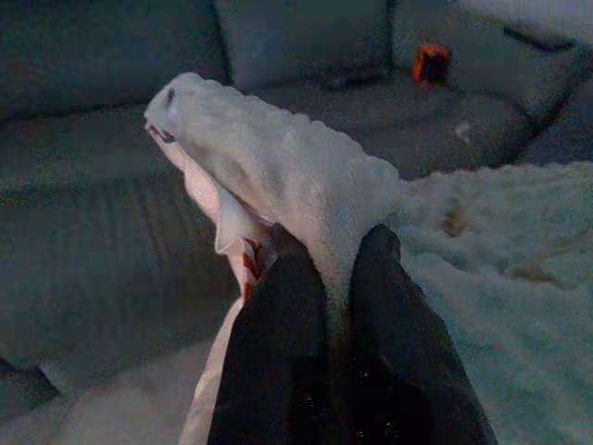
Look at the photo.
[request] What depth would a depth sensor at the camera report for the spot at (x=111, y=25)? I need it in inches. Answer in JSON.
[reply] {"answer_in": 33.2}
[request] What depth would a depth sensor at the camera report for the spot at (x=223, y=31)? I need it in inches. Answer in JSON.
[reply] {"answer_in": 36.0}
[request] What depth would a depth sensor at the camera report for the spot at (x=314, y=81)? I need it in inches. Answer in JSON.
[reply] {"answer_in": 35.7}
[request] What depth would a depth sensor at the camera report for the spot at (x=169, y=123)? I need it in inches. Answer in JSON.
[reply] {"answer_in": 6.3}
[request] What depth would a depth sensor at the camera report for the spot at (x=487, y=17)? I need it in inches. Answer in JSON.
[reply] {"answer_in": 35.5}
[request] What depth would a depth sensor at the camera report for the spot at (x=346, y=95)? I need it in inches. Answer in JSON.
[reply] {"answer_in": 33.4}
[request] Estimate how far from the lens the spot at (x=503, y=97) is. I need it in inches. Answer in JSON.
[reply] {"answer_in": 33.7}
